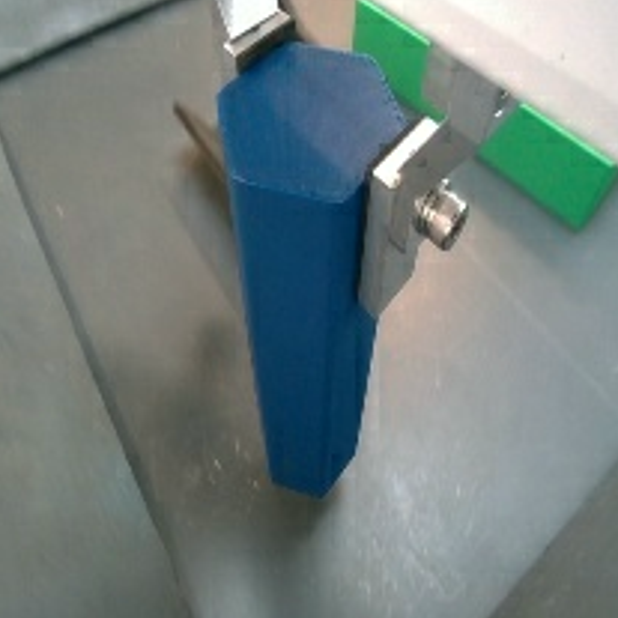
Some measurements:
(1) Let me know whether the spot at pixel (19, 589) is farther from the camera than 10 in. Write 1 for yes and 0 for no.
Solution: 0
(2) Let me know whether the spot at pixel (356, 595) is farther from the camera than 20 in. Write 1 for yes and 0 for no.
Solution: 0
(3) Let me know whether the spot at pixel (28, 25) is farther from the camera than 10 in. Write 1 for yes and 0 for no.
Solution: 1
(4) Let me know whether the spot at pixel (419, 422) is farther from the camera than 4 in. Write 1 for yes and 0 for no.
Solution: 1
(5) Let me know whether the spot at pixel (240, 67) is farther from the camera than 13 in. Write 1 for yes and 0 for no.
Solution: 0
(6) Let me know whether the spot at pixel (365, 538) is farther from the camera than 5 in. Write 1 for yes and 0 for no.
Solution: 1
